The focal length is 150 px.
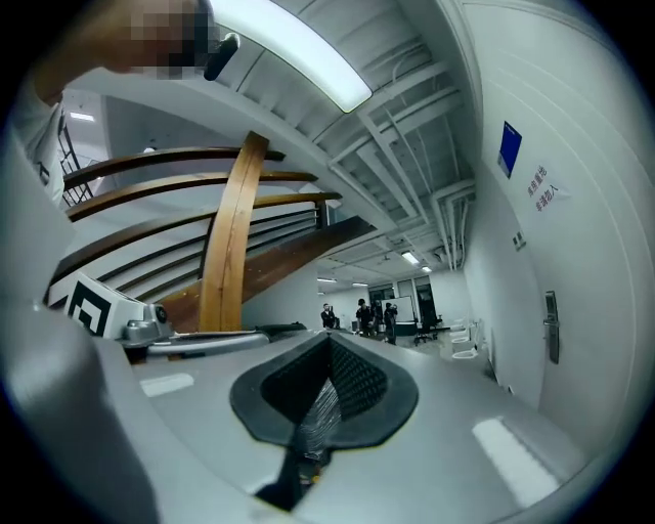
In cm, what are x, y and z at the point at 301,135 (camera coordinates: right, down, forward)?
(-22.9, -91.4, 96.9)

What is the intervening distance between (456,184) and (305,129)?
1.41 m

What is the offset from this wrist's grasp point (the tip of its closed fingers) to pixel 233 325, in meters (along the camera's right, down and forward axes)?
(-0.321, 0.177, 0.334)

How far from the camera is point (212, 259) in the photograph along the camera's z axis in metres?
0.45

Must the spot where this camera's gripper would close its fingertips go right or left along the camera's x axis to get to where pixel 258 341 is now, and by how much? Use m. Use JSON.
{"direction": "left", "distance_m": 0.056}

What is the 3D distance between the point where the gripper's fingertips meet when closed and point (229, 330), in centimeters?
49.6

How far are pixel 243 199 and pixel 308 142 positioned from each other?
77.7cm

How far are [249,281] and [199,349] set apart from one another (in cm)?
65.8

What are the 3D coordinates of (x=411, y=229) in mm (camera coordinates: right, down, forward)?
(1127, -388, 2009)

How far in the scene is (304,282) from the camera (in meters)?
2.53

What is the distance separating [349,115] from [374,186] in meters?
0.86

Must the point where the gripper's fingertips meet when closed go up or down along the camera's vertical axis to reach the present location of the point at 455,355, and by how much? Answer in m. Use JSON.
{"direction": "down", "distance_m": 1.681}

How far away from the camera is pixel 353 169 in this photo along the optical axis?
1.37 meters

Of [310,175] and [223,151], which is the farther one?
[310,175]

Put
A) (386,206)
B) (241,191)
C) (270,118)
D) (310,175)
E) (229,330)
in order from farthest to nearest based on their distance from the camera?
(386,206), (310,175), (270,118), (241,191), (229,330)

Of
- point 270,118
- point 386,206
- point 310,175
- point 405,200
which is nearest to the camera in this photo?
point 270,118

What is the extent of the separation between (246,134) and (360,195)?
3.602 feet

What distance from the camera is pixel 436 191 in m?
1.24

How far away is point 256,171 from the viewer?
686 mm

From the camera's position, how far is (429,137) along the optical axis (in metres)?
1.00

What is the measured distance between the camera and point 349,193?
141.0cm

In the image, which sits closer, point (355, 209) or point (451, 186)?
point (451, 186)

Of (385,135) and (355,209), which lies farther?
(355,209)

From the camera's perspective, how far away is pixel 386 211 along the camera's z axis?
1897mm

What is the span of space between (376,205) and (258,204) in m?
1.28

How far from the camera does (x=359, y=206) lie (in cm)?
160.6

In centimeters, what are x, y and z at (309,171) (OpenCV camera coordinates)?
(-17.6, -68.0, 111.9)
